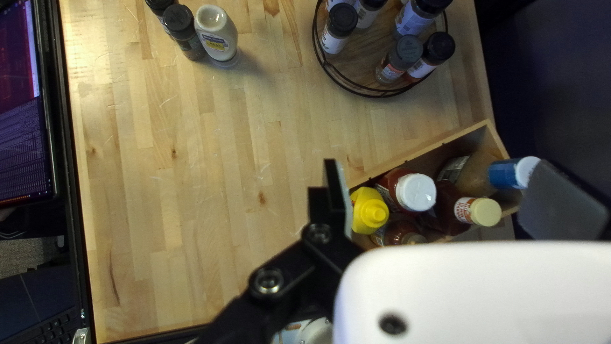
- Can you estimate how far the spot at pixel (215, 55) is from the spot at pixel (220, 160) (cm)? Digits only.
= 17.8
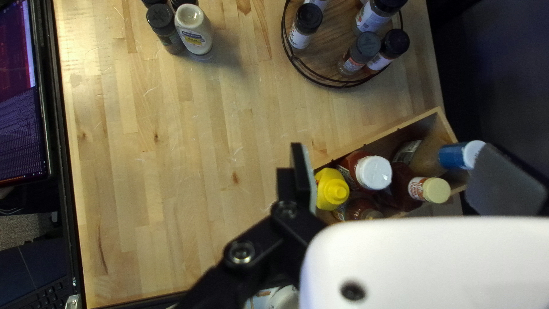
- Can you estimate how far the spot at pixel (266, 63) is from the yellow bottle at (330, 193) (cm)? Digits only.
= 30.6
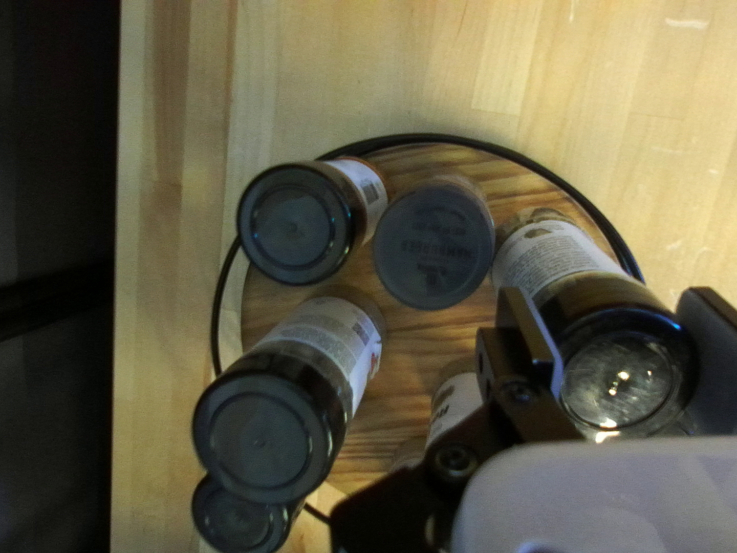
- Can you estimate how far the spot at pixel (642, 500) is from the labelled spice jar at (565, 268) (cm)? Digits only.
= 10.7
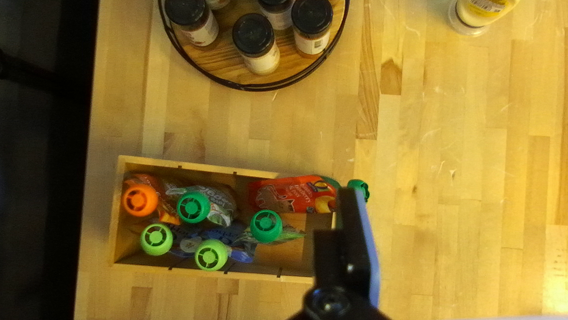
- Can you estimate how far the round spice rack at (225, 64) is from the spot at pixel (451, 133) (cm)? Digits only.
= 30.7
